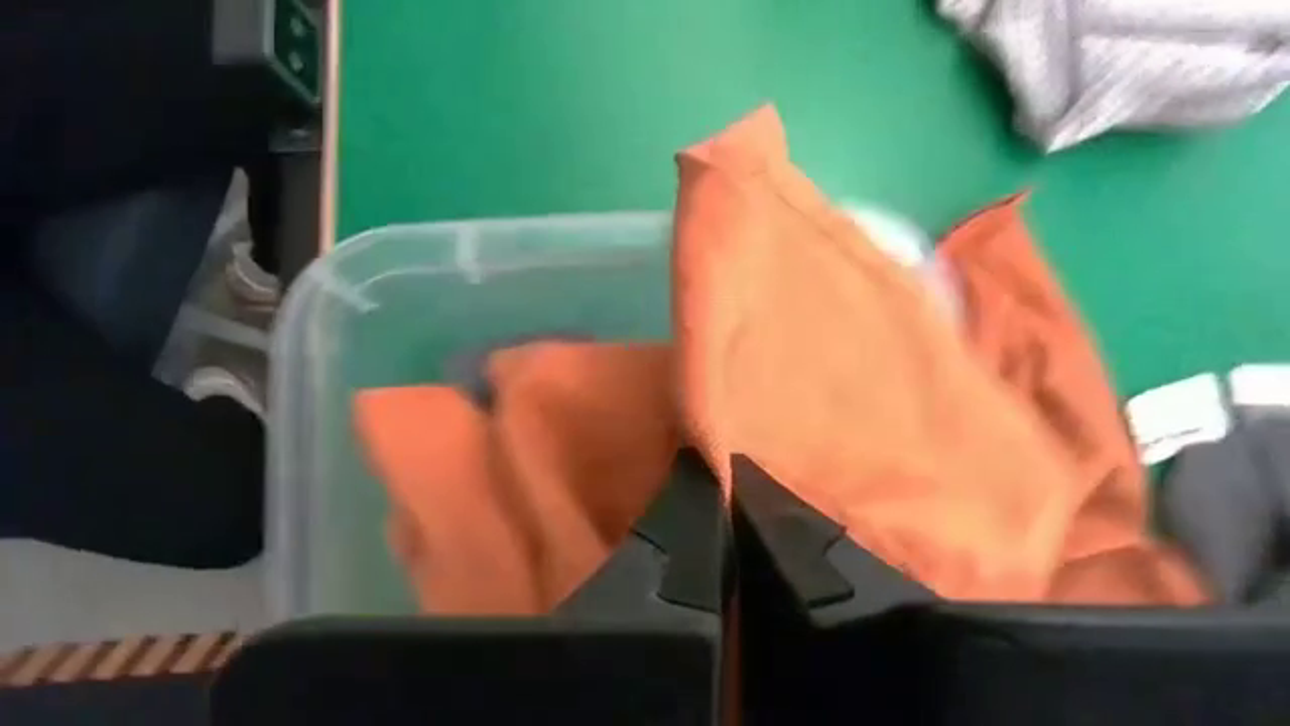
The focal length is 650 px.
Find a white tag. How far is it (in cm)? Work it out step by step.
Location: (1176, 414)
Edges: (1167, 384), (1188, 445)
Span in pixels = sqrt((1188 - 1167)^2 + (445 - 384)^2) = 65 px
Physical span: about 3.2 cm
Depth = focal length * physical span / span in pixels = 650 * 3.2 / 65 = 32.0 cm
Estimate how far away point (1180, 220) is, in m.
0.349
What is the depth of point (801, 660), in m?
0.061
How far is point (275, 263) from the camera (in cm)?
33.7
